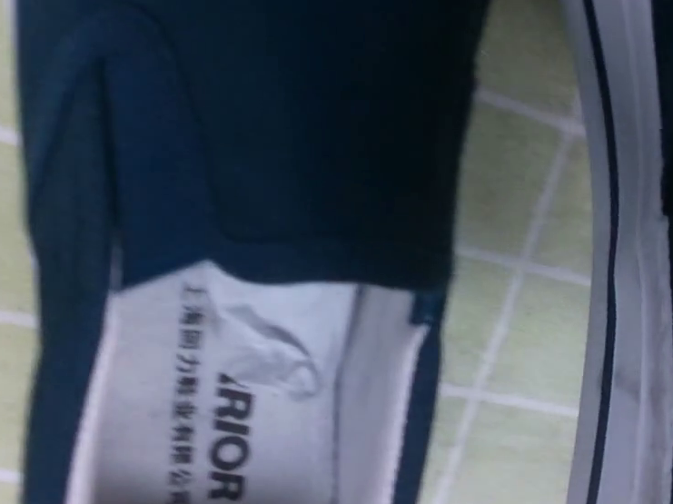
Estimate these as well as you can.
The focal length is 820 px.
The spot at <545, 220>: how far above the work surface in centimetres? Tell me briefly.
Its height is 0.0 centimetres.
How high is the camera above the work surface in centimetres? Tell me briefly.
The camera is at 19.6 centimetres.
